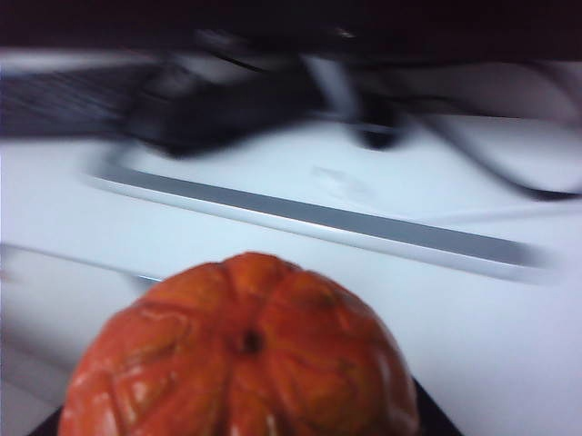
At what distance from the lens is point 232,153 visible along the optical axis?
1.037 feet

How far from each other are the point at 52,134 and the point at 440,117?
1.099 ft

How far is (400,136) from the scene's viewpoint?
0.960 feet

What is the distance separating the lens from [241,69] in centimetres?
35.4

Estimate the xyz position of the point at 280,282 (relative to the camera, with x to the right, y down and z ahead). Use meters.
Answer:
(-0.003, 0.012, 0.076)

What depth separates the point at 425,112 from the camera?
0.309 meters

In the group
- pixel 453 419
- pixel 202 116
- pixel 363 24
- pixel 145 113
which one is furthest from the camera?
pixel 145 113

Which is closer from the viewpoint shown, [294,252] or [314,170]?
[294,252]

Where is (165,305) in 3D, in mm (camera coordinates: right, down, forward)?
(-22, 15, 72)

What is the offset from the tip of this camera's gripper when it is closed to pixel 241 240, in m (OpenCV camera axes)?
(-0.024, -0.023, 0.150)

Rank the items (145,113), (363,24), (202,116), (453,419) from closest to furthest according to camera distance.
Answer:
(453,419) → (363,24) → (202,116) → (145,113)

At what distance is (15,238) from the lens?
0.937 feet

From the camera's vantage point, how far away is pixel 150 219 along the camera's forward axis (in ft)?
0.905

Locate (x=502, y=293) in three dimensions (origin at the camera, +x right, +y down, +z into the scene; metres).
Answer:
(0.093, 0.035, 0.188)

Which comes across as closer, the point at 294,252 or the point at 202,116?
the point at 294,252

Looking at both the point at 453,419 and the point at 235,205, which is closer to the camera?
the point at 453,419

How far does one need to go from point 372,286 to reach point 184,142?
0.179m

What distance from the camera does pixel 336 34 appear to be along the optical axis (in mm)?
212

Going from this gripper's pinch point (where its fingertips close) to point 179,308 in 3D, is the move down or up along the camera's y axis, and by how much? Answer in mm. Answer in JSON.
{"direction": "up", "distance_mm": 22}

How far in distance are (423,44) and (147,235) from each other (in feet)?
0.632

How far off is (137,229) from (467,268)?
0.199m

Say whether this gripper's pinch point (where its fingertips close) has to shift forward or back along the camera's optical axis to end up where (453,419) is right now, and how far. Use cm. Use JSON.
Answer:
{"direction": "forward", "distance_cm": 5.6}

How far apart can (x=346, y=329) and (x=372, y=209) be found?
17.8 cm

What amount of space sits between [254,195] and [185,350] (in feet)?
0.674

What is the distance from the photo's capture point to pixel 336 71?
0.274 metres

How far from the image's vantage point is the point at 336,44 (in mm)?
215

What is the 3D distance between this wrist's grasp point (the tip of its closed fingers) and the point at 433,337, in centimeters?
10.7
